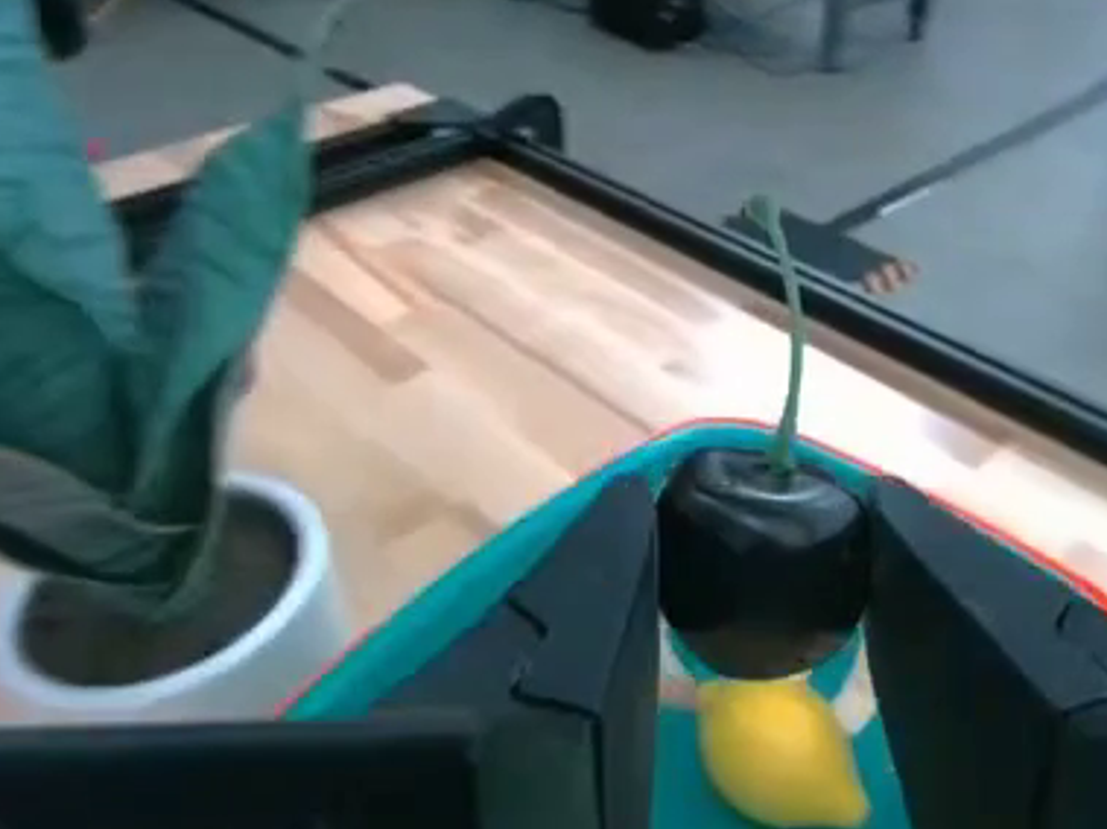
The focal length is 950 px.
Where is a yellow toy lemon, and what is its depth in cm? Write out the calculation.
Location: (775, 748)
Opposite edges: (702, 757), (850, 752)
Apparent span = √((850 − 702)² + (757 − 752)²) = 148 px
Physical span ≈ 4.7 cm
Distance from the camera = focal length × physical span / apparent span = 950 × 4.7 / 148 = 30.2 cm
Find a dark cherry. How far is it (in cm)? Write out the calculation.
Location: (763, 535)
Opposite edges: (763, 456), (763, 678)
Apparent span = 678 − 456 = 222 px
Physical span ≈ 2.4 cm
Distance from the camera = focal length × physical span / apparent span = 950 × 2.4 / 222 = 10.3 cm
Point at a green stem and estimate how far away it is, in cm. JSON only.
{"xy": [784, 462], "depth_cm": 10.8}
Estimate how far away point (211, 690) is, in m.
0.267
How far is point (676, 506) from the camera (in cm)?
10.3
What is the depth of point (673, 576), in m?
0.103
